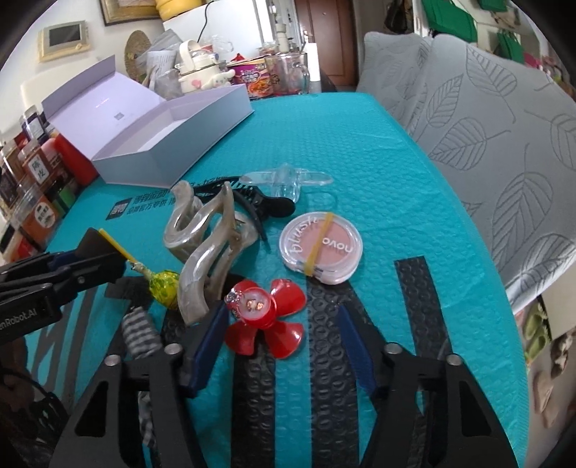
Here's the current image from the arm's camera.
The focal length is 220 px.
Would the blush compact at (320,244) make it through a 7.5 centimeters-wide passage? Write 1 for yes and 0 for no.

1

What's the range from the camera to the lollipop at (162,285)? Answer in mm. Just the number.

122

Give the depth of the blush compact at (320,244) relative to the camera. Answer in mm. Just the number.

141

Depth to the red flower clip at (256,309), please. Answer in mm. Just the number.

105

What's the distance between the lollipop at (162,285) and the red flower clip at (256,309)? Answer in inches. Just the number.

2.5

